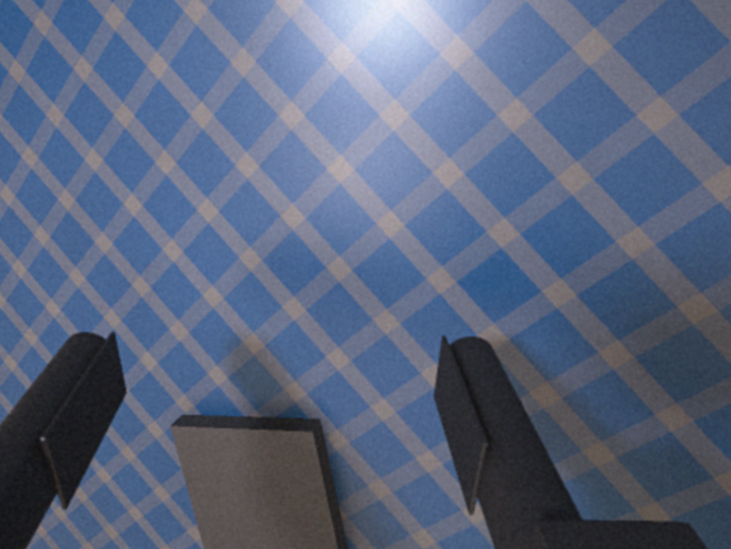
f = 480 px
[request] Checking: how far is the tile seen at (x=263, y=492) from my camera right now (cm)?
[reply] Roughly 19.7 centimetres.
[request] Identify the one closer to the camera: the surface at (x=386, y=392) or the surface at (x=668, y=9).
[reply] The surface at (x=668, y=9).
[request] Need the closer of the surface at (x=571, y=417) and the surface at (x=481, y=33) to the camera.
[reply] The surface at (x=481, y=33).
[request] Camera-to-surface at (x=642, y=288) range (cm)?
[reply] Roughly 14.7 centimetres.
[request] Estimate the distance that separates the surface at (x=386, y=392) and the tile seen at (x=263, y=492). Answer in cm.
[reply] Roughly 6.9 centimetres.
